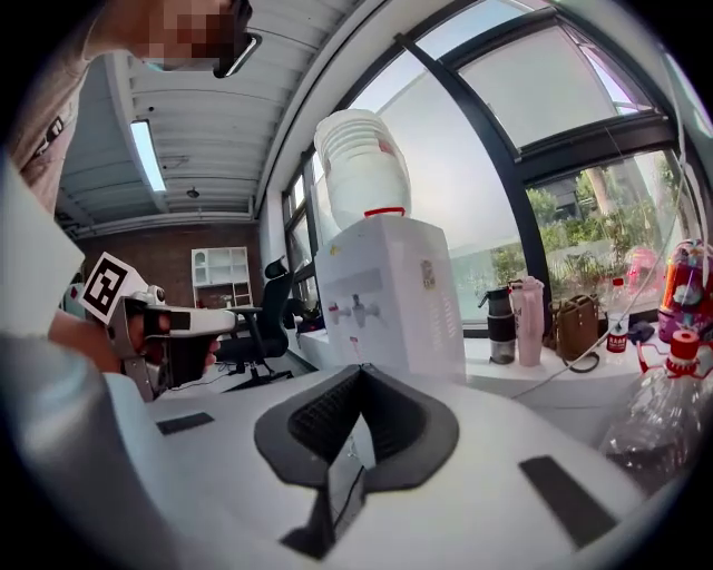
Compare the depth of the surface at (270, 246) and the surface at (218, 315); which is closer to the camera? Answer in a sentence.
The nearer to the camera, of the surface at (270, 246) and the surface at (218, 315), is the surface at (218, 315).
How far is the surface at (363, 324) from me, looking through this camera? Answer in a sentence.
The camera is separated from the surface at (363, 324) by 36.6 centimeters.
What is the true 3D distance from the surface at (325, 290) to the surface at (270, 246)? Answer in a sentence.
The real-world distance between the surface at (325, 290) and the surface at (270, 246) is approximately 235.2 centimeters.
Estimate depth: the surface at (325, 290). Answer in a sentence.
The surface at (325, 290) sits 46.8 centimeters from the camera.
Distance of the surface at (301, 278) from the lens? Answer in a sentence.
The camera is separated from the surface at (301, 278) by 227.1 centimeters.
